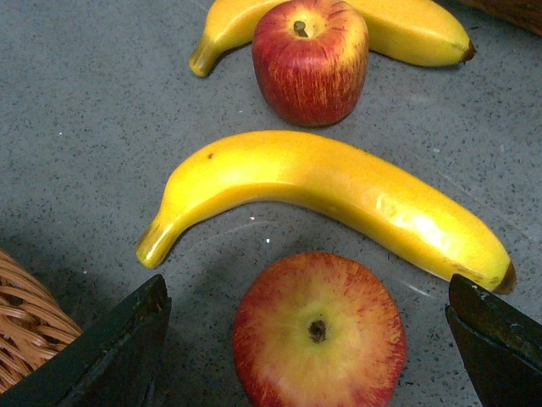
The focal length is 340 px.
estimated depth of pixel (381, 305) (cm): 12.3
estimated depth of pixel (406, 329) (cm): 17.7
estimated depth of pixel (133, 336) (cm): 7.9
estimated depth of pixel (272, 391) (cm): 11.3
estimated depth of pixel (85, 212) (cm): 22.3
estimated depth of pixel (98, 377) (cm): 6.7
